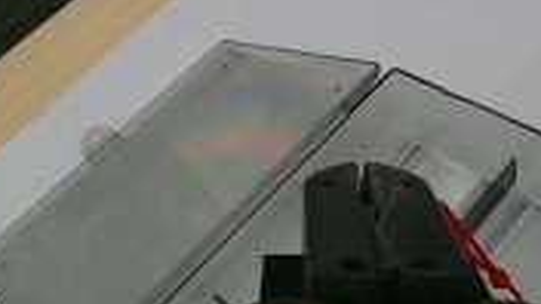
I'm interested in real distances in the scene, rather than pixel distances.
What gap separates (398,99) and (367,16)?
0.329 ft

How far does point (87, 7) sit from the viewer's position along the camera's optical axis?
19.26 inches

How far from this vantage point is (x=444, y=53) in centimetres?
35.0

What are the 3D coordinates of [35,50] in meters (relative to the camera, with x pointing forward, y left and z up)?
(0.469, 0.158, 0.068)

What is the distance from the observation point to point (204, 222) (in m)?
0.313

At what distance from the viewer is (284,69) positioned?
0.358 meters

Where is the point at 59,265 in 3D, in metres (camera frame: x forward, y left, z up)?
(0.316, 0.099, -0.054)

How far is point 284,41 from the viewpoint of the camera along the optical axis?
38.4cm

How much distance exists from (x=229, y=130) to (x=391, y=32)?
107mm

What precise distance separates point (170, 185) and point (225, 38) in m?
0.107

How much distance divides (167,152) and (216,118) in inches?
1.20

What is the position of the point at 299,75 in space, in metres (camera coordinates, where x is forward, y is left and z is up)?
(0.353, -0.016, 0.039)

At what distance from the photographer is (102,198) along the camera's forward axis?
13.30 inches

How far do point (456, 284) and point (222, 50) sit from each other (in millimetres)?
316

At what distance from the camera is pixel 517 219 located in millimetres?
275

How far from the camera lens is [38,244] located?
329mm

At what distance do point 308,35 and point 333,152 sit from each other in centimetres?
12.1

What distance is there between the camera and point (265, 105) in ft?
1.131
